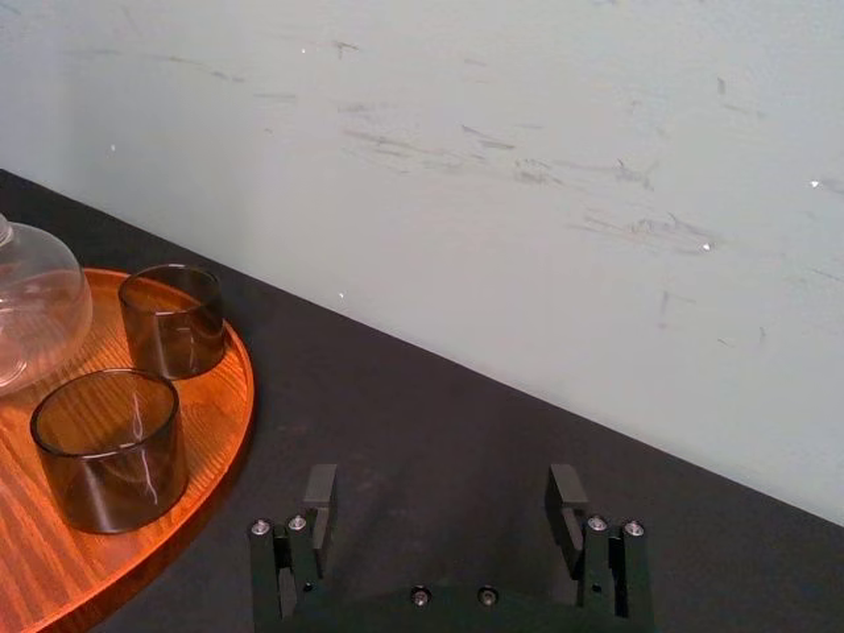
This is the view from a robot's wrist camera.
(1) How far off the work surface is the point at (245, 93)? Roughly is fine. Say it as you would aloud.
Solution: Seventeen centimetres.
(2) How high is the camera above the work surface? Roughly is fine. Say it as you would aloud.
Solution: Twenty-six centimetres.
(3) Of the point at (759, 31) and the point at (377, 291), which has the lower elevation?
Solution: The point at (377, 291).
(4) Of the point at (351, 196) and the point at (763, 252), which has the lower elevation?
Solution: The point at (351, 196).
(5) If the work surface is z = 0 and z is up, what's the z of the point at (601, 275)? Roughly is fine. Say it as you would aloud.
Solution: Eleven centimetres.
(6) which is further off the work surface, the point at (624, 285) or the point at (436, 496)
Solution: The point at (624, 285).
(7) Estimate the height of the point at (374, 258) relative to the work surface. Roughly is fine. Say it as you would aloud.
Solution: Six centimetres.
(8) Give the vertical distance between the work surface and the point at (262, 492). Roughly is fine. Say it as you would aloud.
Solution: Zero centimetres.
